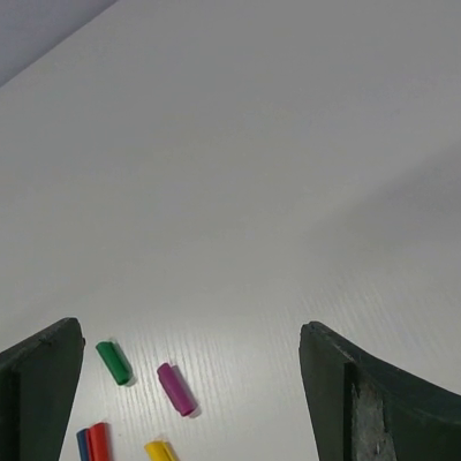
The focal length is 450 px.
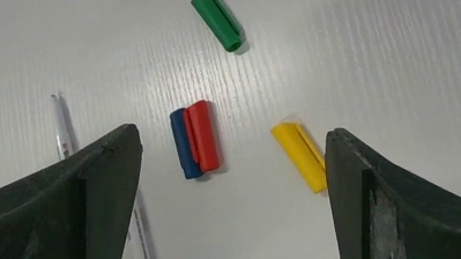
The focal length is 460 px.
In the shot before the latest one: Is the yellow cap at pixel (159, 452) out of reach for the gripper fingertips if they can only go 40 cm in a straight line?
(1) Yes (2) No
(2) No
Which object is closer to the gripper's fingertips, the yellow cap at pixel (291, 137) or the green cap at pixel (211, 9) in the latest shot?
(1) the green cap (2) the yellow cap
(2) the yellow cap
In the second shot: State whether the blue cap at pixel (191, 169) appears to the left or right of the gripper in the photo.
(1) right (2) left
(2) left
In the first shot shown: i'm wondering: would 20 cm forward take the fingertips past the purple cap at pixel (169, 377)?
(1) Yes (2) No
(1) Yes
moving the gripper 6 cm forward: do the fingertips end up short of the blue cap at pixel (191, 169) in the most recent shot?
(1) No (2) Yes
(1) No
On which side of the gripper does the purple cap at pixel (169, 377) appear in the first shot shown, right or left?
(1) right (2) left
(2) left
